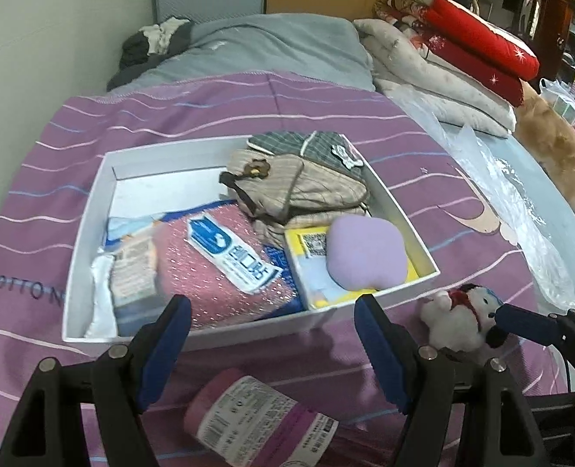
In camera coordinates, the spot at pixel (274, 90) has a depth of 329 mm.
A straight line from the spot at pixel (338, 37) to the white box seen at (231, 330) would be 827 mm long.
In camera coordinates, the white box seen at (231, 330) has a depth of 136 mm.
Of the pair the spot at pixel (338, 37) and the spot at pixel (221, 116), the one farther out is the spot at pixel (338, 37).
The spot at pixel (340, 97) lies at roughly 358 mm from the camera.
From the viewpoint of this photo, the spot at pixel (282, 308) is 161 mm away.
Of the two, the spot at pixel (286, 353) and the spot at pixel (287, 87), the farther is the spot at pixel (287, 87).
